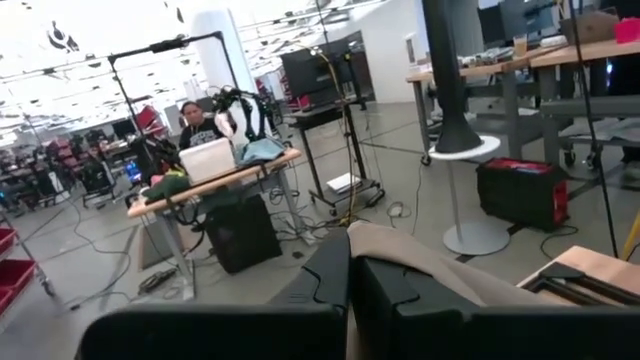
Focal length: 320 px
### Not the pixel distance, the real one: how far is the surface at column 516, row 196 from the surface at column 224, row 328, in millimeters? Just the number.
2401

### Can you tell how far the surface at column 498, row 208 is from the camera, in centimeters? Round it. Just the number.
224

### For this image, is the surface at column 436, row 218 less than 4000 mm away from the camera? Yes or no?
Yes

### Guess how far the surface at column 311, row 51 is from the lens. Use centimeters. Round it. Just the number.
246

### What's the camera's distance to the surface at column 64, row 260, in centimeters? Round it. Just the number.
377

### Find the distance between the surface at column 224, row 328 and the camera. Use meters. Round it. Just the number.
0.03

